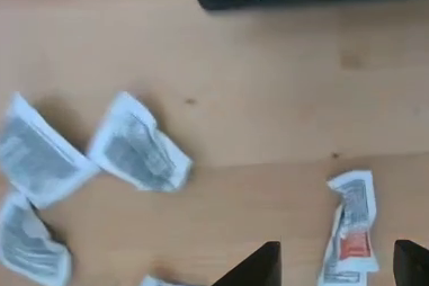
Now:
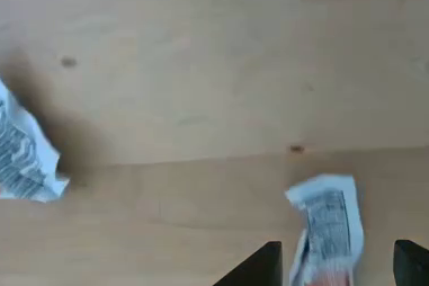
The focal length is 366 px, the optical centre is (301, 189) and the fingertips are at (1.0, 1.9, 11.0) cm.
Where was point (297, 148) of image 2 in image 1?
[335, 154]
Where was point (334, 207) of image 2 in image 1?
[359, 190]
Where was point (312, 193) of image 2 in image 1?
[345, 182]
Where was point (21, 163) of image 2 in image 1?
[156, 166]
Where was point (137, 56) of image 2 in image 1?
[237, 99]
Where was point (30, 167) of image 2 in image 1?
[162, 169]
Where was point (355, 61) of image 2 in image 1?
[372, 104]
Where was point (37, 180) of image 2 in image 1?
[164, 178]
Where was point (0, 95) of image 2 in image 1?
[147, 123]
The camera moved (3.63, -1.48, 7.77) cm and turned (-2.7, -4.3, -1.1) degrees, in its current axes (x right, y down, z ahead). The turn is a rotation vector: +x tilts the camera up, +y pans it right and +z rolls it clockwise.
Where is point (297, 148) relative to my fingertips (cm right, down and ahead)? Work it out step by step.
In image 1: (335, 154)
Lens distortion: small
Corrected for the turn = (335, 154) rotated by (2.7, 4.3, 1.1) degrees = (364, 137)
Parallax in x = 364 - 297 = 67 px
Pixels from centre = 364 - 301 = 63 px
Depth = (focal length * move right - pixels from centre * move ahead) / parallax = (366 * 3.63 - 63 * 7.77) / 67 = (1328.58 - 489.51) / 67 = 839.07 / 67 = 12.5 cm
Right of the camera = (x - centre x) * depth / focal length = (297 - 301) * 12.5 / 366 = -0.1 cm
Down from the camera = (y - centre y) * depth / focal length = (148 - 189) * 12.5 / 366 = -1.4 cm
From the fingertips = (right, down, depth) - fingertips = (-0.1, -1.4, 12.5) - (1.0, 1.9, 11.0) = (-1.1, -3.3, 1.5) cm
If I closed now, would that point be between the fingertips? no
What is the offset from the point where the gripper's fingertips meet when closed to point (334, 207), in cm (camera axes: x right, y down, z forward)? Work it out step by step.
In image 1: (359, 190)
Lens distortion: small
Corrected for the turn = (359, 190) rotated by (2.7, 4.3, 1.1) degrees = (388, 174)
Parallax in x = 388 - 334 = 54 px
Pixels from centre = 388 - 301 = 87 px
Depth = (focal length * move right - pixels from centre * move ahead) / parallax = (366 * 3.63 - 87 * 7.77) / 54 = (1328.58 - 675.99) / 54 = 652.59 / 54 = 12.1 cm
Right of the camera = (x - centre x) * depth / focal length = (334 - 301) * 12.1 / 366 = 1.1 cm
Down from the camera = (y - centre y) * depth / focal length = (207 - 189) * 12.1 / 366 = 0.6 cm
From the fingertips = (right, down, depth) - fingertips = (1.1, 0.6, 12.1) - (1.0, 1.9, 11.0) = (0.1, -1.3, 1.1) cm
If I closed now, would that point be between the fingertips? no
